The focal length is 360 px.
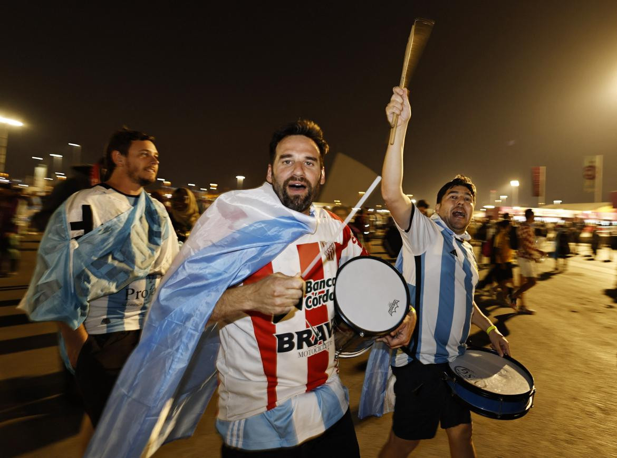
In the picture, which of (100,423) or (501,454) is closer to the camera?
(100,423)

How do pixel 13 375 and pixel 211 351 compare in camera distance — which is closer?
pixel 211 351

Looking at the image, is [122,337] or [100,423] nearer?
[100,423]

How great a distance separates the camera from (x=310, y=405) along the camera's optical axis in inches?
64.8

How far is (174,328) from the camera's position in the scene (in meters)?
1.59

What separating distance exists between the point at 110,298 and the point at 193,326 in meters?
1.09

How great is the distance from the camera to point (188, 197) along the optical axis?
16.4 feet

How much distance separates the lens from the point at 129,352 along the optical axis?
7.41 ft

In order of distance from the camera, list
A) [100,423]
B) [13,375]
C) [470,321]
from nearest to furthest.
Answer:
[100,423]
[470,321]
[13,375]

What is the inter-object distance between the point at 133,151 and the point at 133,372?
1.62 meters

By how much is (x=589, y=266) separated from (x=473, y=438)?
53.6ft

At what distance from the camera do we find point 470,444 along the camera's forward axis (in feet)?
7.85

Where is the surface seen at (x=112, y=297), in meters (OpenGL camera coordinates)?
(-1.28, -0.45, -2.35)

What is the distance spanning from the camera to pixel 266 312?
1.39m

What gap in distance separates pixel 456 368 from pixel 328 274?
47.3 inches

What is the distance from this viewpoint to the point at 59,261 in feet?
7.22

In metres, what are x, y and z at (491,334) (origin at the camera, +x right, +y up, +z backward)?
(1.38, -0.80, -2.72)

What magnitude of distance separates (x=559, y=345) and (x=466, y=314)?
4.22m

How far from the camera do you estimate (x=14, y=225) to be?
823 cm

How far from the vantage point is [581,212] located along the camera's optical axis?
44.3 meters

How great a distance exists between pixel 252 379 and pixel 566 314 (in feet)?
25.8

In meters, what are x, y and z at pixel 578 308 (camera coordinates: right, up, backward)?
(5.85, -1.72, -7.80)

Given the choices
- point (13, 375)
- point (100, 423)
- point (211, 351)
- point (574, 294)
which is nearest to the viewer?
point (100, 423)
